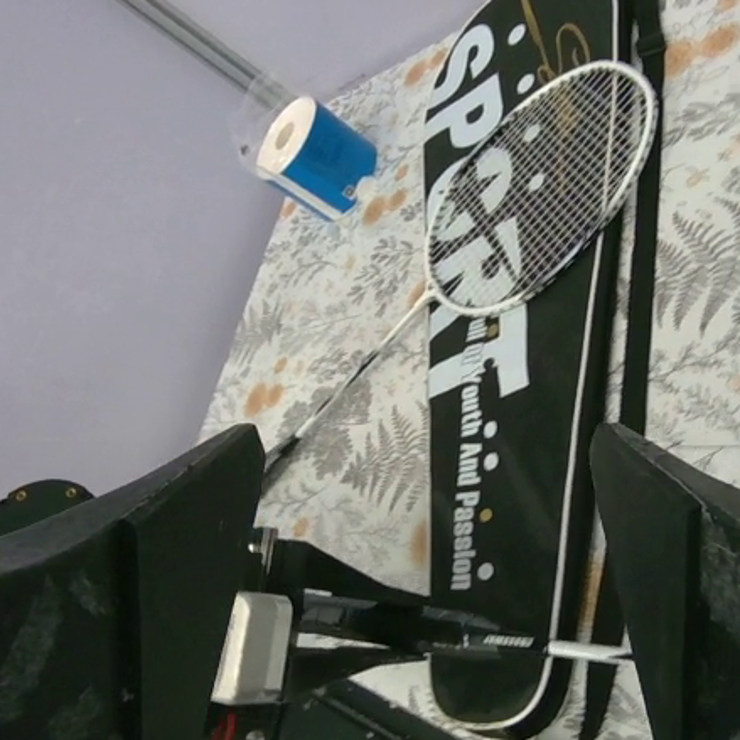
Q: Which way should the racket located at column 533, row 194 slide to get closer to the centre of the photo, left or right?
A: left
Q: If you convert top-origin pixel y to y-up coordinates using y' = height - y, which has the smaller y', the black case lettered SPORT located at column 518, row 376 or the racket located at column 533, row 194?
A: the black case lettered SPORT
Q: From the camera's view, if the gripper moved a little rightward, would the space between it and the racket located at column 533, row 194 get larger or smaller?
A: smaller
